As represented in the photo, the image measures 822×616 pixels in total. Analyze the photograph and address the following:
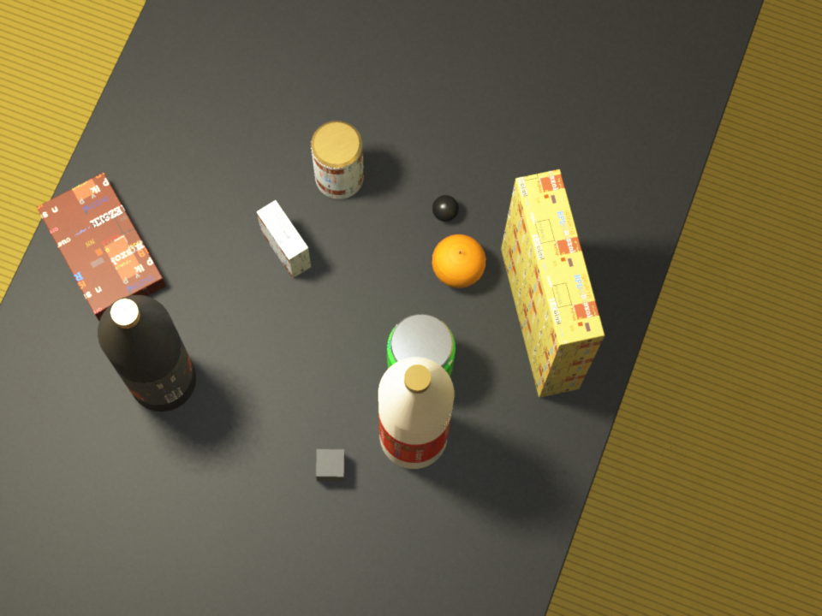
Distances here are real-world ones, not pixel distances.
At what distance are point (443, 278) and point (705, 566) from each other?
106.1 centimetres

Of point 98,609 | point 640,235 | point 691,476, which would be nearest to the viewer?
point 98,609

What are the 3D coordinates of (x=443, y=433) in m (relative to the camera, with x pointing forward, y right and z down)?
(1.905, 0.039, 0.151)

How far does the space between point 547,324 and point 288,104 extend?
546 millimetres

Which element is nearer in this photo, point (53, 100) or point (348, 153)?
point (348, 153)

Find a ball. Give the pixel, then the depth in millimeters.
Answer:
(445, 208), 2107 millimeters

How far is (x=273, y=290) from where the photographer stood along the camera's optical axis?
6.916 feet

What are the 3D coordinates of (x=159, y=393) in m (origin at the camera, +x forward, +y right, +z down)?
(1.966, -0.313, 0.106)

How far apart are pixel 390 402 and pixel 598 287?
43.4 cm

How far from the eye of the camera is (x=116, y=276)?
2072mm

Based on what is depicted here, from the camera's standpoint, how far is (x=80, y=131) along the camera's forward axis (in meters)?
3.092

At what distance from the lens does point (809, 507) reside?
9.506 ft

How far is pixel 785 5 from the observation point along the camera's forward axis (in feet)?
10.464

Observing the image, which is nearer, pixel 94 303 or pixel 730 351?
pixel 94 303

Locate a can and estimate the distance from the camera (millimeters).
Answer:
(337,159), 2032 millimeters

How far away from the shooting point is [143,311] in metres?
1.806

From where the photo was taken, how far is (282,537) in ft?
6.607

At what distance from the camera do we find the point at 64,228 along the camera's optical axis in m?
2.090

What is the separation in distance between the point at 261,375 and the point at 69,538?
32.1 cm
